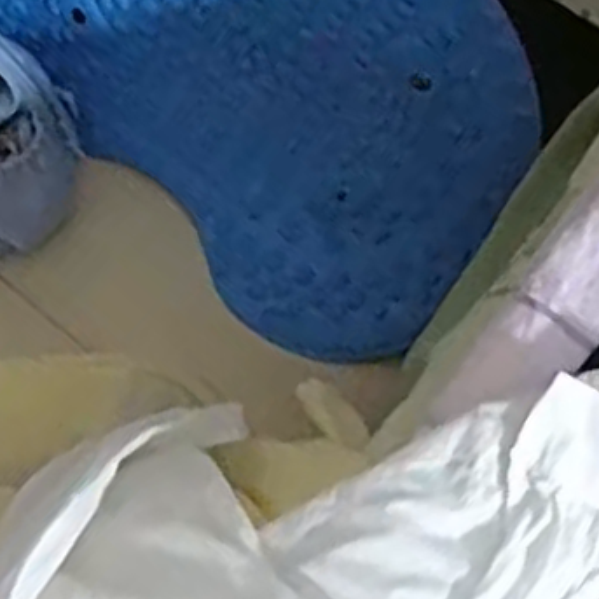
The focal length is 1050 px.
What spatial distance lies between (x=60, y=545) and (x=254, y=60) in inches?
25.76

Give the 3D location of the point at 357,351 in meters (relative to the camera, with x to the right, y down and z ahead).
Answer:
(0.058, 0.053, 1.063)

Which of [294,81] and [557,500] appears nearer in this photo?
[557,500]

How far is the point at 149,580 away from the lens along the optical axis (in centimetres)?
43.7

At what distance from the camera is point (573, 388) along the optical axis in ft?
1.70

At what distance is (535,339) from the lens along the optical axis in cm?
56.8

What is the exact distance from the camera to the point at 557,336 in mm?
570

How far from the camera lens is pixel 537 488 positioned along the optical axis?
0.52m

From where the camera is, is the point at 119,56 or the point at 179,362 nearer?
the point at 119,56

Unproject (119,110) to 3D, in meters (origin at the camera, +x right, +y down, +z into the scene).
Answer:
(-0.199, -0.208, 1.140)

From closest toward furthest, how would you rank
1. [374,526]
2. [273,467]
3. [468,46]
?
[374,526] < [273,467] < [468,46]

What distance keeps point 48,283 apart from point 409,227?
1.457 ft

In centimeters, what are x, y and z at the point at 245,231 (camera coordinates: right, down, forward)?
(-5.8, -7.3, 110.6)

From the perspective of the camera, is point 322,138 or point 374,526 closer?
point 374,526

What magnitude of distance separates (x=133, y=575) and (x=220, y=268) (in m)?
0.70

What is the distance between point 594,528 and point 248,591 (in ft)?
0.60

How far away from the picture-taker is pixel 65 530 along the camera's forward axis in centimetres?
45.4

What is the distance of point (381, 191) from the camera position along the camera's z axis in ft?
3.34

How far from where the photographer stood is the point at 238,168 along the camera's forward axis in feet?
3.60

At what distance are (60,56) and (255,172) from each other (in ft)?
0.82

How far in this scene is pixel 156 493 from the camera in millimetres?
503

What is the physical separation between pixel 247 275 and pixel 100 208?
22.4cm

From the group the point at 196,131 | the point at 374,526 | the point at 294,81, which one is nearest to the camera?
the point at 374,526
